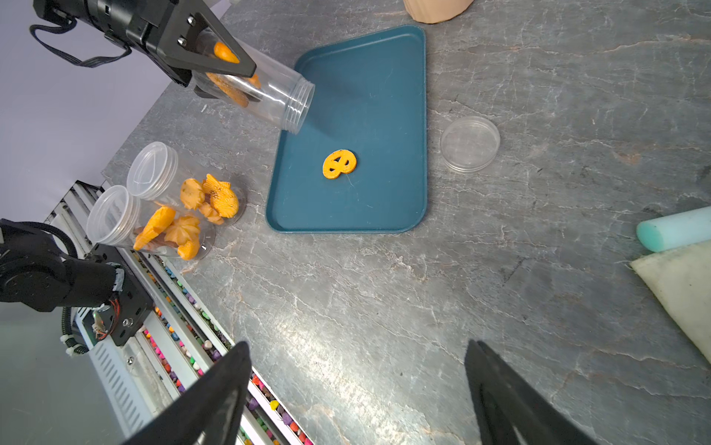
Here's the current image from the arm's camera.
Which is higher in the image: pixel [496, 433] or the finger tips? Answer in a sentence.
The finger tips are higher in the image.
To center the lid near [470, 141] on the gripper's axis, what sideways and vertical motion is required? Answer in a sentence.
To line the gripper up with the lid near [470, 141], it should move 13.6 cm right and 2.8 cm up.
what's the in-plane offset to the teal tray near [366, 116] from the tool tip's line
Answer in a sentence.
Lining the jaws up with the teal tray near [366, 116] requires a translation of 1.1 cm right and 4.7 cm up.
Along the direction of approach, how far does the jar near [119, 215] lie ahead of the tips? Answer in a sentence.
The forward distance from the fingertips along the approach axis to the jar near [119, 215] is 18.1 cm.
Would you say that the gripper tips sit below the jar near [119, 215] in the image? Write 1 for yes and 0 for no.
1.
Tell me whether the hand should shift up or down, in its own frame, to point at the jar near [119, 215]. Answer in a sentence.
In gripper coordinates, the vertical direction toward the jar near [119, 215] is down.
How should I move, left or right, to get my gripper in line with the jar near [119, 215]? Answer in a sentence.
To line up with the jar near [119, 215], the gripper must shift left.
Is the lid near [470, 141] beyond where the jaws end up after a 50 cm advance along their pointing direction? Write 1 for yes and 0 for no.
0
